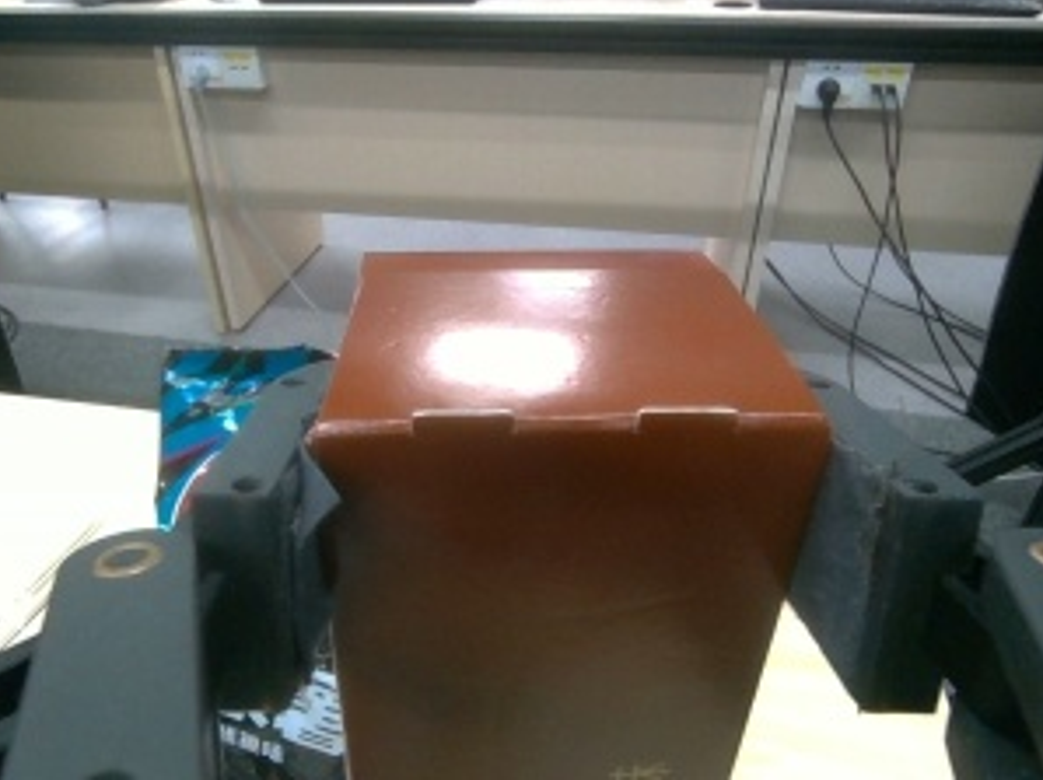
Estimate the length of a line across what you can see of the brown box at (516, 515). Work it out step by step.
Real size: about 5.1 cm
Opposite edges: (341, 515), (806, 515)
Apparent size = 806 - 341 = 465 px
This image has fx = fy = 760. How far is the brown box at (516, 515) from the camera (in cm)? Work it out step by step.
Depth = focal length * real size / apparent size = 760 * 5.1 / 465 = 8.3 cm
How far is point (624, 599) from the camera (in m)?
0.088
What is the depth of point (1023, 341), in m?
1.145
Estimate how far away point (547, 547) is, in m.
0.084
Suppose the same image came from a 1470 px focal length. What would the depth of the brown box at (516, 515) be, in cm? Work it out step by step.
Depth = focal length * real size / apparent size = 1470 * 5.1 / 465 = 16.1 cm
